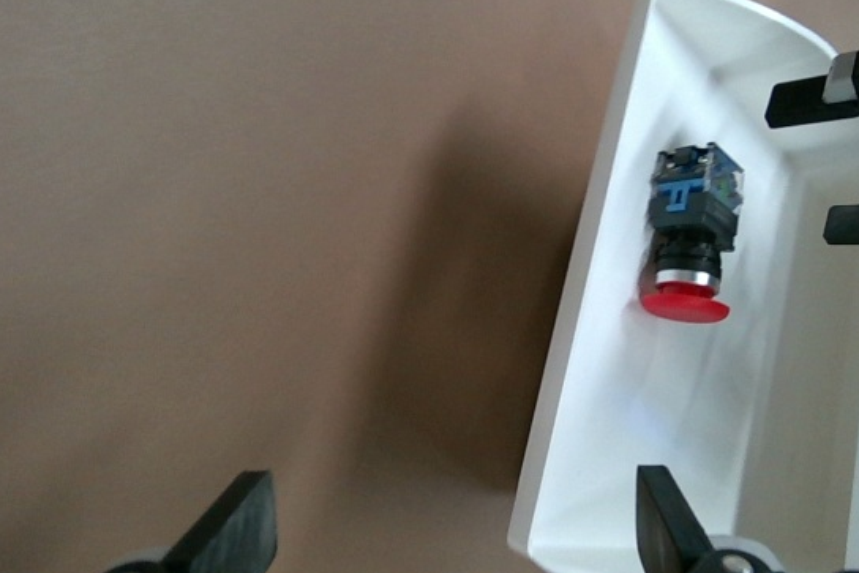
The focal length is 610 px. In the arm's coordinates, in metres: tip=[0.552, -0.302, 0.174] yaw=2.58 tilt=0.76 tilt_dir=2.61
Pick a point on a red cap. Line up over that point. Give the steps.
Red cap: pixel (684, 302)
Spot straight below the gripper: (216, 365)
Error right in the picture ≈ 0.159 m
Error up in the picture ≈ 0.027 m
Picture right, in the arm's axes = (cos(yaw), sin(yaw)) = (cos(2.58), sin(2.58)) = (-0.846, 0.533)
Picture up, in the arm's axes = (-sin(yaw), cos(yaw)) = (-0.533, -0.846)
Move = error right · picture right + error up · picture up = 0.159 · (-0.846, 0.533) + 0.027 · (-0.533, -0.846) = (-0.149, 0.062) m
New position = tip + move = (0.552, -0.302) + (-0.149, 0.062) = (0.403, -0.240) m
Distance to move = √((-0.149)² + 0.062²) = 0.161 m
Lined up before the move (within 0.02 m)? 0.161 ≥ 0.02, so no
